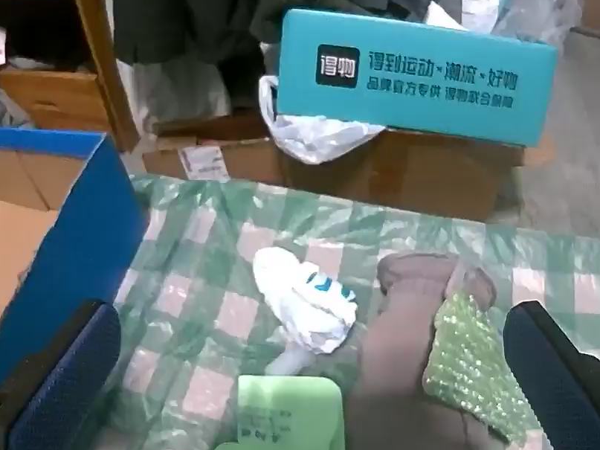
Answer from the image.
1. Could the robot's hand less easily wrap fully around the teal box at (415,79) than around the crumpled white cloth at (307,298)?
yes
2. Which way should the brown-grey soft garment at (415,410) slide to get closer to the centre of the photo, right or left?
left
3. If a robot planned a grasp for the crumpled white cloth at (307,298) assuming it was the size of the teal box at (415,79), would it overestimate or underestimate the object's width?
overestimate
